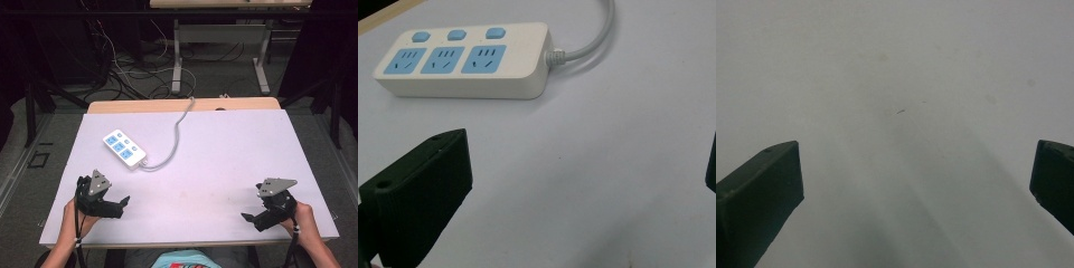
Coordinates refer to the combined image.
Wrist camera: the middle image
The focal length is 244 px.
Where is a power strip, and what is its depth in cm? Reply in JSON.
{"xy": [464, 61], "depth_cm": 21.3}
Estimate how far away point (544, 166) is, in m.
0.181
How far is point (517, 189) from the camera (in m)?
0.176
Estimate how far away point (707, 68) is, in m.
0.201
